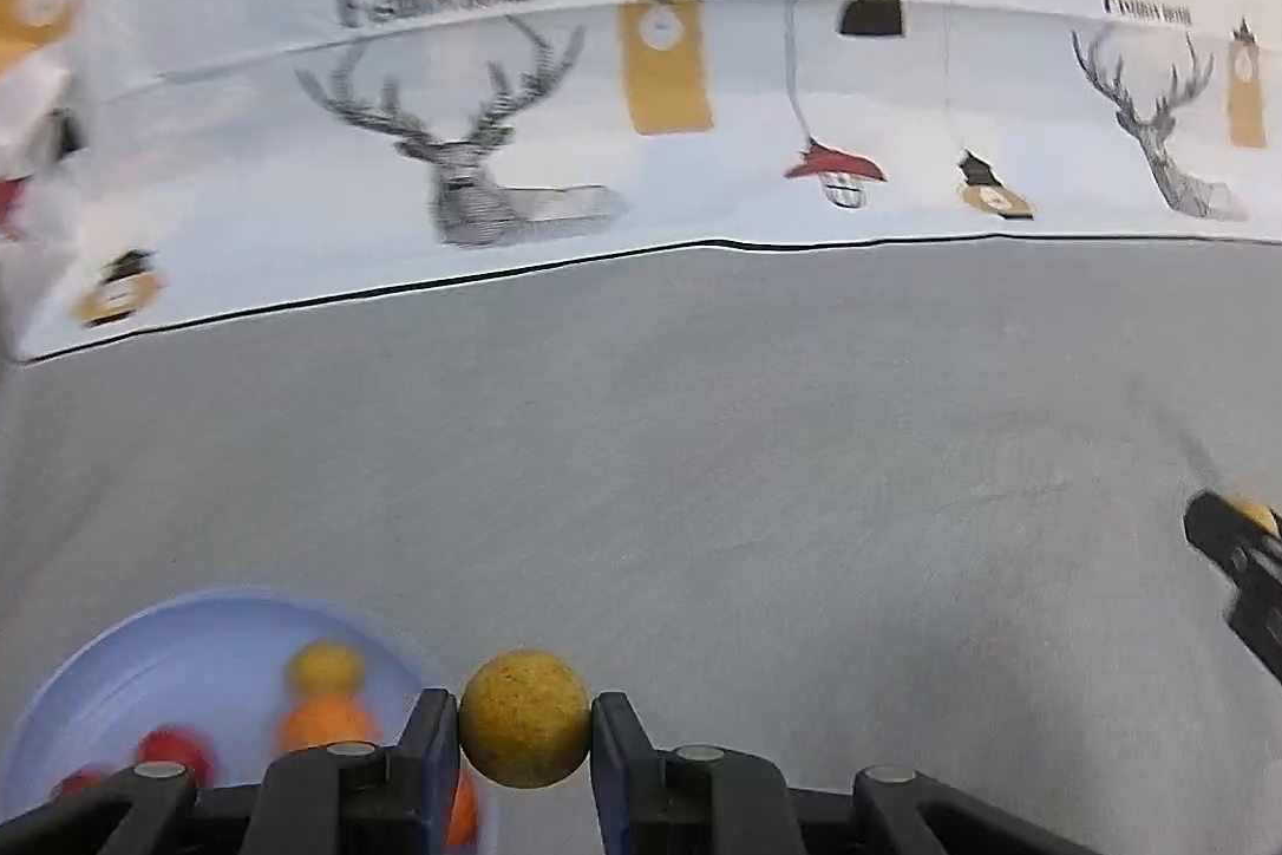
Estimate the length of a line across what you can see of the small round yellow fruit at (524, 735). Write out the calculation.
Actual size ≈ 2.3 cm
Endpoints: (524, 650), (524, 788)
Size in pixels = 788 - 650 = 138 px
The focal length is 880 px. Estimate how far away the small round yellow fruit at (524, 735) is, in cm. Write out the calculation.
Distance = focal length * actual size / size in pixels = 880 * 2.3 / 138 = 14.7 cm
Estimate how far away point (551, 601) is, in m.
0.373
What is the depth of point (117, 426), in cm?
43.6
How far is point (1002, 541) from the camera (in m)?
0.384
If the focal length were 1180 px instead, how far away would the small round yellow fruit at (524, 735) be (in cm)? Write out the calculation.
Distance = focal length * actual size / size in pixels = 1180 * 2.3 / 138 = 19.7 cm
